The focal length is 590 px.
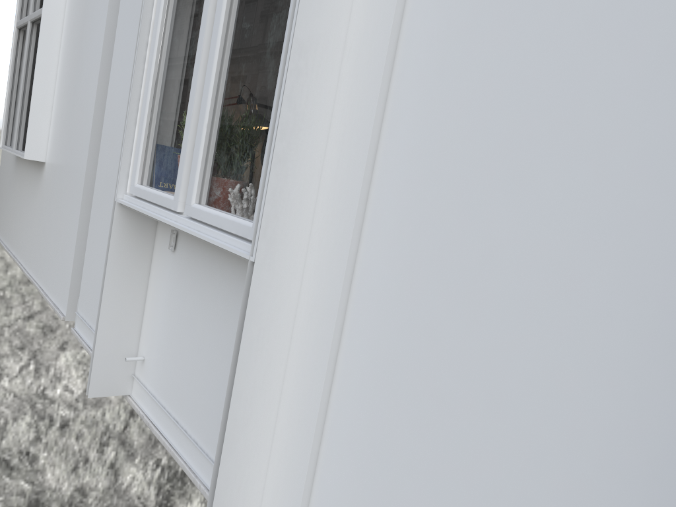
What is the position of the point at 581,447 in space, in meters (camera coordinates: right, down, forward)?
(0.38, 0.31, 0.92)

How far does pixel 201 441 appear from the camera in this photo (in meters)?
1.91

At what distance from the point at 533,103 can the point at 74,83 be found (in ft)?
10.6

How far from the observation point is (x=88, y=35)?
11.0 ft

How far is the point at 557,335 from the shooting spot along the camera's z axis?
0.97m

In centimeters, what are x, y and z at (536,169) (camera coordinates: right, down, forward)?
(35, -14, 102)

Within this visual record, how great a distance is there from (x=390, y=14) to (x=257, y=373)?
2.98ft

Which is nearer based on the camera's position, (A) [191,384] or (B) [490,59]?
(B) [490,59]

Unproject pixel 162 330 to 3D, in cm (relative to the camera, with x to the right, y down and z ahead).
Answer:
(-67, 30, 223)

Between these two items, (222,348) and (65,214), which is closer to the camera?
(222,348)

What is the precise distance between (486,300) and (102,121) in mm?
2753

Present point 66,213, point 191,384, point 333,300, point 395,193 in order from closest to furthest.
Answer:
1. point 395,193
2. point 333,300
3. point 191,384
4. point 66,213

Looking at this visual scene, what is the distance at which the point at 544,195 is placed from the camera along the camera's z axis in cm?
100

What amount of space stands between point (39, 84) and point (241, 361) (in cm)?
328

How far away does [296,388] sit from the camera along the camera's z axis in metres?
1.48

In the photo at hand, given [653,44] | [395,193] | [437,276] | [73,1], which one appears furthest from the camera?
[73,1]

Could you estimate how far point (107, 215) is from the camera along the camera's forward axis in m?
2.85

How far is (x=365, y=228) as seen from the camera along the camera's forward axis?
1358mm

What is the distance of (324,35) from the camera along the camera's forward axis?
1.39m

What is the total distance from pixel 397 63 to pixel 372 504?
3.21ft

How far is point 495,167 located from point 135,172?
153 centimetres

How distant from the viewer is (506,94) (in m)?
1.08

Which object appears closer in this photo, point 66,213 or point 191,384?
point 191,384
